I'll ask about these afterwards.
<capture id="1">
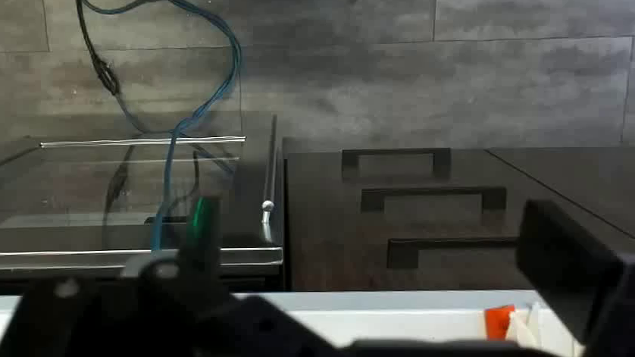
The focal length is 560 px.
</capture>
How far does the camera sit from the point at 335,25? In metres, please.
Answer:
That's 1.34 meters.
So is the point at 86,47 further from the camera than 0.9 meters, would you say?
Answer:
yes
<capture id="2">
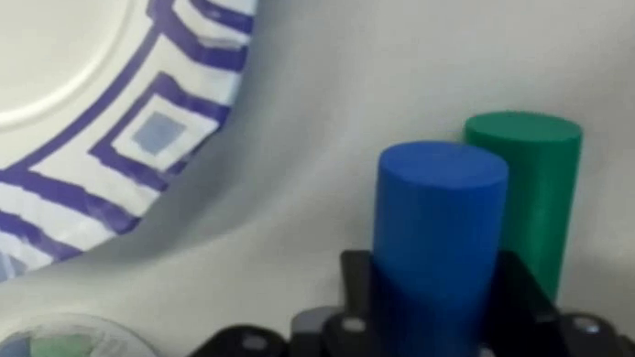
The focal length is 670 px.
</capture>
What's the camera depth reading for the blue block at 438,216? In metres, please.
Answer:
Looks like 0.15 meters.
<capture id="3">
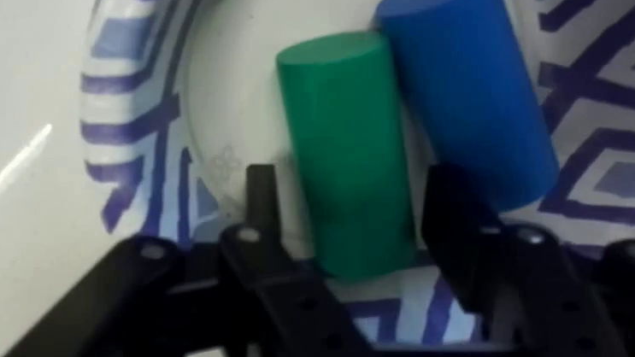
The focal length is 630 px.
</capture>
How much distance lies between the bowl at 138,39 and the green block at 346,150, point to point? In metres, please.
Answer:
Straight line: 0.06 meters.
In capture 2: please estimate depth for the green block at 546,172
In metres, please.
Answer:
0.17 meters, roughly.
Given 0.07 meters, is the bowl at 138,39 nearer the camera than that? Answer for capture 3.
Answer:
no
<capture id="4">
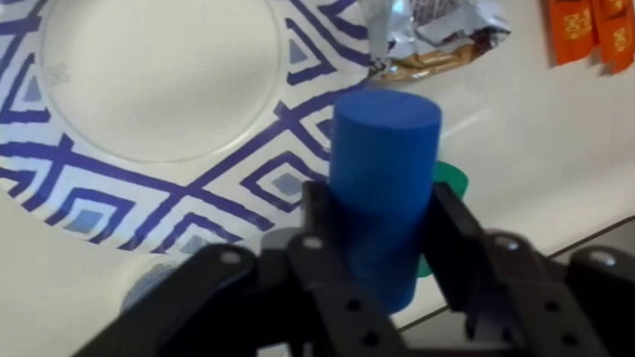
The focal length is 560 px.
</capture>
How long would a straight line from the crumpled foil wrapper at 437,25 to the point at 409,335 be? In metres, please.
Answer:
Around 0.22 meters, point to point.
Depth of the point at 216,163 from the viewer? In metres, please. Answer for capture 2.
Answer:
It's roughly 0.19 meters from the lens.
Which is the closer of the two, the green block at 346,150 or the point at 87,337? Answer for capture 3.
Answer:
Closer: the point at 87,337
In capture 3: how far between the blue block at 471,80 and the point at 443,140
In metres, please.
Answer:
~0.02 meters
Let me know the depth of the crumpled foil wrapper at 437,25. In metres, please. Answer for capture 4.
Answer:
Somewhere near 0.24 meters.
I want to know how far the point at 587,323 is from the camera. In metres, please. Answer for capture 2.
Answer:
About 0.13 meters from the camera.
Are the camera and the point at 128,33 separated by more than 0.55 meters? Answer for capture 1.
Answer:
yes
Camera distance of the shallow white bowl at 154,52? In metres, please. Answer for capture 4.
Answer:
0.23 meters, roughly.
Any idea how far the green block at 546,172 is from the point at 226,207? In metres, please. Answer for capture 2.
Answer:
I get 0.09 meters.
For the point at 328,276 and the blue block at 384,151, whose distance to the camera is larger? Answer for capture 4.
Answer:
The blue block at 384,151.
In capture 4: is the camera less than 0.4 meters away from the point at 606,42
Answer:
yes
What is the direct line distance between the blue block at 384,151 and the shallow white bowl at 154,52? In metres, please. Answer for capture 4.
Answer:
Just about 0.12 meters.
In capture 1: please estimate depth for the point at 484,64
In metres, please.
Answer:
It's roughly 1.38 meters from the lens.
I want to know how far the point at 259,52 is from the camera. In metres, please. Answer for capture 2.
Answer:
About 0.18 meters from the camera.
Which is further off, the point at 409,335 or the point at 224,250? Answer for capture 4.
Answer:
The point at 409,335 is further.
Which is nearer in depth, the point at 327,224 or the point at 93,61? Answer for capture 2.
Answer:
The point at 93,61 is nearer the lens.
